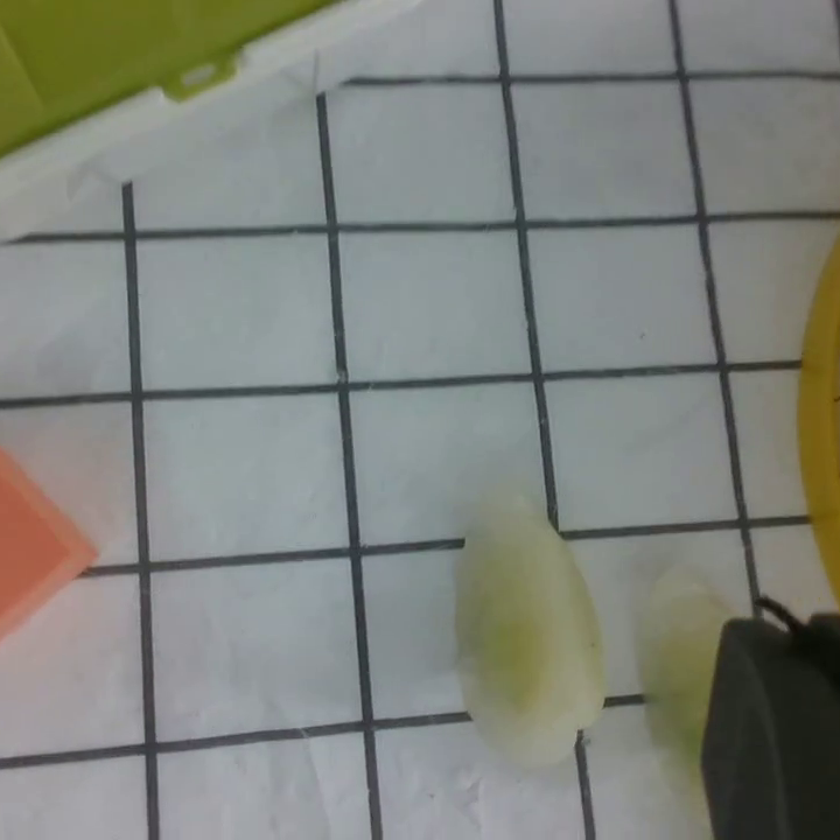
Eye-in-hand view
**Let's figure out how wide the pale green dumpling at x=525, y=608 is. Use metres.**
0.033 metres

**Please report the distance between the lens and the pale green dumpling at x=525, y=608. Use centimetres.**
24.4 centimetres

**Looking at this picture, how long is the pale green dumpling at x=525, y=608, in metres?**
0.062 metres

